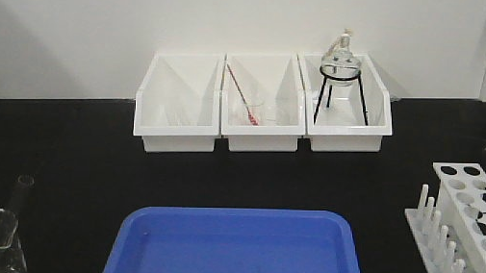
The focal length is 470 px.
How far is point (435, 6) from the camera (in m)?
1.013
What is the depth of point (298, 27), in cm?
102.0
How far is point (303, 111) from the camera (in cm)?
87.0
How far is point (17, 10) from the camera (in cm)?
100.6
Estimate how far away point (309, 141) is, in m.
0.889
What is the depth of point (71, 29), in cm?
102.8
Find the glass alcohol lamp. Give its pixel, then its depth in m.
(341, 73), 0.948 m
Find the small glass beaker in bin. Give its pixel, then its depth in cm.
(253, 113), 99.2 cm
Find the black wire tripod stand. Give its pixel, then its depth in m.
(325, 78), 1.041 m
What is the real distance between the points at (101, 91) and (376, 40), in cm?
62.9
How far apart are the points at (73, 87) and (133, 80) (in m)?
0.145
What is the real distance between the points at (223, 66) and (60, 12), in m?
0.370
